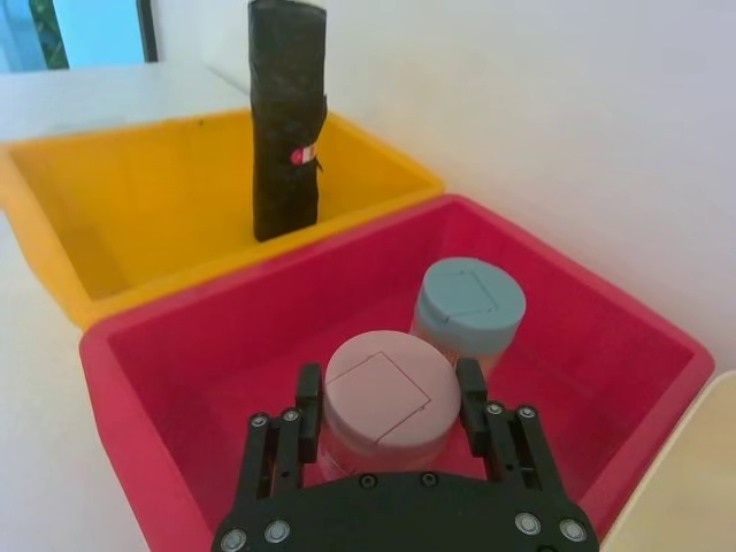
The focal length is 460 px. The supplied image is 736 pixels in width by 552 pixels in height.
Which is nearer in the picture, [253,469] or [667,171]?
[253,469]

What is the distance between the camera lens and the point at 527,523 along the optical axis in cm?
9.9

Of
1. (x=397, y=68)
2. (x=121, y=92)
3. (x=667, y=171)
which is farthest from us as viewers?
(x=121, y=92)

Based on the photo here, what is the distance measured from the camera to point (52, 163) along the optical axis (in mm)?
297

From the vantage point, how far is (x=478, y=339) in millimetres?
201

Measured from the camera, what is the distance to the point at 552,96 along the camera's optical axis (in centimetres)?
30.2

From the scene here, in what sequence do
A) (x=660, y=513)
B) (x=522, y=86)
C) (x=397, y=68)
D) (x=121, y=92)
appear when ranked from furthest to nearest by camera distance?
(x=121, y=92)
(x=397, y=68)
(x=522, y=86)
(x=660, y=513)

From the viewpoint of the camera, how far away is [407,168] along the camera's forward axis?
331 millimetres

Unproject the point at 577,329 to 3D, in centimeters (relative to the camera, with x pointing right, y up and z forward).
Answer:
(12.3, -3.2, 26.6)

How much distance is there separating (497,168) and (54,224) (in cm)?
32.5

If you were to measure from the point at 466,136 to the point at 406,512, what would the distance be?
31.7cm

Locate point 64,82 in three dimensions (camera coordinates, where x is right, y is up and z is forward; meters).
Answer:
(-0.365, 0.232, 0.541)

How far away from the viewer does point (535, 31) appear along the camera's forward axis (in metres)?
0.30

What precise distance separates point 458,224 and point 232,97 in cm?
39.8

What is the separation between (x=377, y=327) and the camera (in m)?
0.30

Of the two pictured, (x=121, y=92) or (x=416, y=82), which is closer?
(x=416, y=82)

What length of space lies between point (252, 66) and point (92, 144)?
0.13m

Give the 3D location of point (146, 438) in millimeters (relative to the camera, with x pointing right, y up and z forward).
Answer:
(-75, -55, 152)

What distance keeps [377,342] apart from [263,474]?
0.06m

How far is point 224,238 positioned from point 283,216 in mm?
55

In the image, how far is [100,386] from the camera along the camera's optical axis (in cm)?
16.5

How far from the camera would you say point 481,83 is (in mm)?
338

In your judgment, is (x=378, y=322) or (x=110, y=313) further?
(x=378, y=322)
